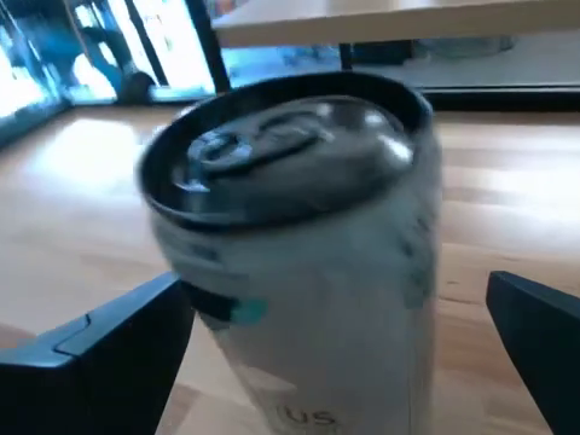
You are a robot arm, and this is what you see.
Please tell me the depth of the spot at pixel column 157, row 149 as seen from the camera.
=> 7.7 cm or so.
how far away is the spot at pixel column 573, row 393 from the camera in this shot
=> 7.5 cm.
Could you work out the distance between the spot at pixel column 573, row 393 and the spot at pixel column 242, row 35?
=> About 19.3 cm apart.
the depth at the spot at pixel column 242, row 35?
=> Around 19.6 cm.
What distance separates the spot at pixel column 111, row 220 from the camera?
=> The camera is 35.6 cm from the spot at pixel column 111, row 220.
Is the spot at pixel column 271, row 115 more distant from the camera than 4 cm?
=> yes
